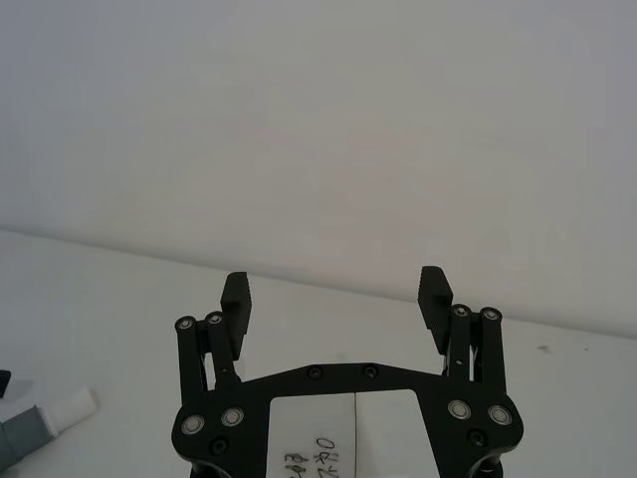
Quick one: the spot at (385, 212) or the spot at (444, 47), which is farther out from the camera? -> spot at (385, 212)
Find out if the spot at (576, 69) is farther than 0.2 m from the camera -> Yep
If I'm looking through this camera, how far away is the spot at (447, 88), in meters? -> 0.359
